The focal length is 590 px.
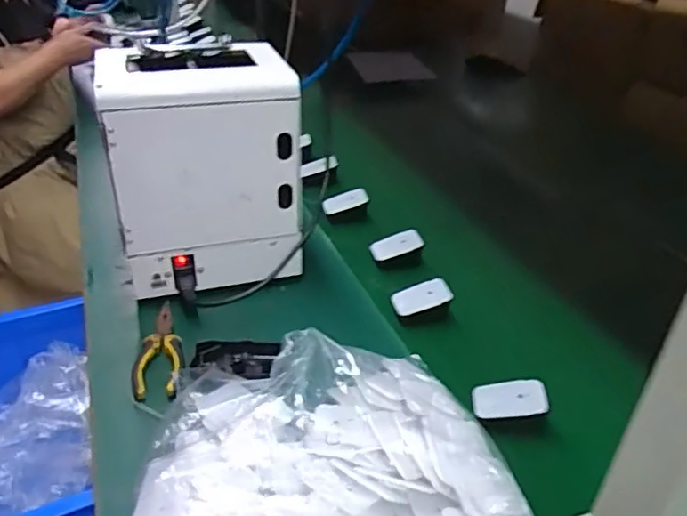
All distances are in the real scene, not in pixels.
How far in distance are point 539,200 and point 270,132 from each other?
1341 mm

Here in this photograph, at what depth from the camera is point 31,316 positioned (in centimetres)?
91.0

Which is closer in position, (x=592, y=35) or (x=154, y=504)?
(x=154, y=504)

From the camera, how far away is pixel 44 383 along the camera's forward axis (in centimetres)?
79.4

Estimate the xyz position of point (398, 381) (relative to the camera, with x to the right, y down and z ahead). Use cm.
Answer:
(5.4, 12.2, 58.7)

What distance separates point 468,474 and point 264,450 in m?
0.174

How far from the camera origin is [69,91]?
1.448 meters

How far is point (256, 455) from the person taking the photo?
494mm

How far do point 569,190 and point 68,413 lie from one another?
1.502 metres

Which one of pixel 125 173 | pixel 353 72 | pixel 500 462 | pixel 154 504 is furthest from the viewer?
pixel 353 72

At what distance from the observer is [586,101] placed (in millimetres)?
1730

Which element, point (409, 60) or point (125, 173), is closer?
point (125, 173)

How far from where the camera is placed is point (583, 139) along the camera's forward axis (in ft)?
5.656

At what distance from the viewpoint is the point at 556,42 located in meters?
1.851

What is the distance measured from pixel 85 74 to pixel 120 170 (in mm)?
958

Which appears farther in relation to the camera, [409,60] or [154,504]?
[409,60]

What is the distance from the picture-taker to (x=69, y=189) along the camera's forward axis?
139.9cm

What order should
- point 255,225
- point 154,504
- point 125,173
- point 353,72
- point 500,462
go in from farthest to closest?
point 353,72 > point 255,225 > point 125,173 > point 500,462 > point 154,504

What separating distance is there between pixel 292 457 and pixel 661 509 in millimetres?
278

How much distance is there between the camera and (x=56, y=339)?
36.71 inches

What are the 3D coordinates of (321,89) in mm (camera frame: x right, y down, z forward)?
(-64, -494, 1739)

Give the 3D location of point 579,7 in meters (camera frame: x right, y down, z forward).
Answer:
(0.732, -0.776, 1.841)

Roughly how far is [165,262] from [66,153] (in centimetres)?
87.4
